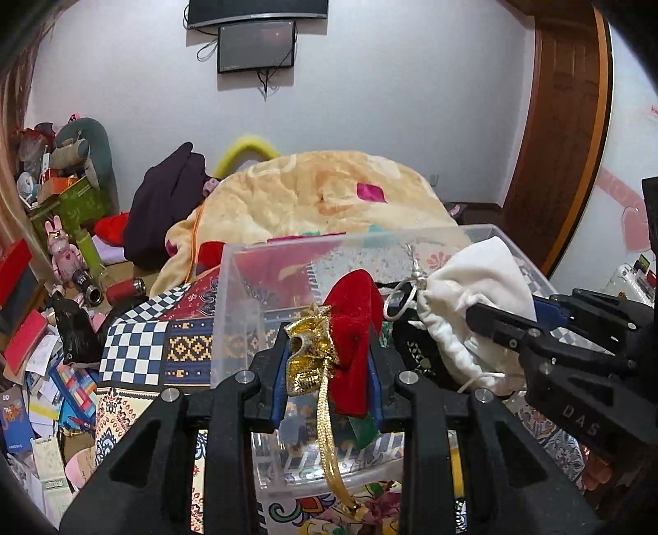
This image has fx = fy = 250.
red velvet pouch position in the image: (354, 325)
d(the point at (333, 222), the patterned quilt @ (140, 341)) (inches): 18
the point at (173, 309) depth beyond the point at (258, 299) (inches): 3
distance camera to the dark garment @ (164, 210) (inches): 23
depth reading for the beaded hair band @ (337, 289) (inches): not in the image
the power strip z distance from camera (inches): not visible
